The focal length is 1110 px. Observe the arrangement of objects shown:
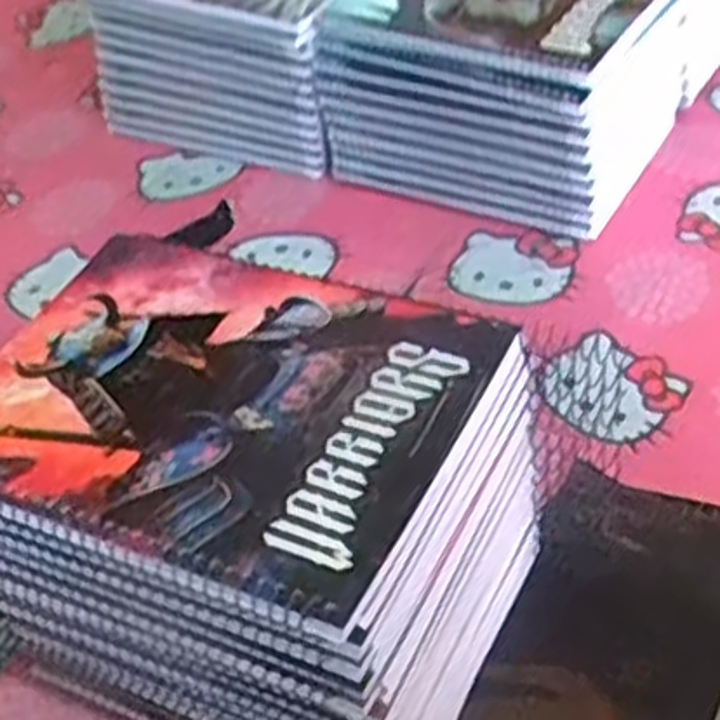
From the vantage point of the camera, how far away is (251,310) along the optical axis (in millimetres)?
465

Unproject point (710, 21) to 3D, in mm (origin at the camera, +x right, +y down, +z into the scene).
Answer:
(253, -243, 805)

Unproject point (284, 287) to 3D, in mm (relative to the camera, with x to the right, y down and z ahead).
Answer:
(-32, -30, 472)

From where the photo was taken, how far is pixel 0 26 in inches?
43.23

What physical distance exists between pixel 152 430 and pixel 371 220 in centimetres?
39.3

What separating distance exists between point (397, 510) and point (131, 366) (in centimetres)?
13.5

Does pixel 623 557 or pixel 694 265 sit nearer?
pixel 623 557

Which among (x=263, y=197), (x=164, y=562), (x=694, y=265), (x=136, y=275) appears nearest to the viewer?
(x=164, y=562)

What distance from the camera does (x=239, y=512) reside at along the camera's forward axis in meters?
0.386

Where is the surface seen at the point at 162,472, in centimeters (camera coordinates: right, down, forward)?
(-7.2, 4.1, 40.5)

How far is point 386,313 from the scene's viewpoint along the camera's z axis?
1.487 feet

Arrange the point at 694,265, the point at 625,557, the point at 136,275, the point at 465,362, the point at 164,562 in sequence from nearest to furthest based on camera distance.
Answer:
the point at 164,562 < the point at 465,362 < the point at 136,275 < the point at 625,557 < the point at 694,265

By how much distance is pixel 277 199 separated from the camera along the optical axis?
82.2 cm

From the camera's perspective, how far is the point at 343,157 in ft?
2.652

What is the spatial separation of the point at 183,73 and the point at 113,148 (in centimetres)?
9.9

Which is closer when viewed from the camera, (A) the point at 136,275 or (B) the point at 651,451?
(A) the point at 136,275

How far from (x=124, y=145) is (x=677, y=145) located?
426 millimetres

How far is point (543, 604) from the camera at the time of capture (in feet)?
1.741

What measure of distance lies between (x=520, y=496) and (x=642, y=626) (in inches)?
3.78

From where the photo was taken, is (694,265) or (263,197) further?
(263,197)

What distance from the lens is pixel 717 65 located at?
823 millimetres

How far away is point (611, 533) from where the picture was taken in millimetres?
559

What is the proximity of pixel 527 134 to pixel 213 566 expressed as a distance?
420 millimetres
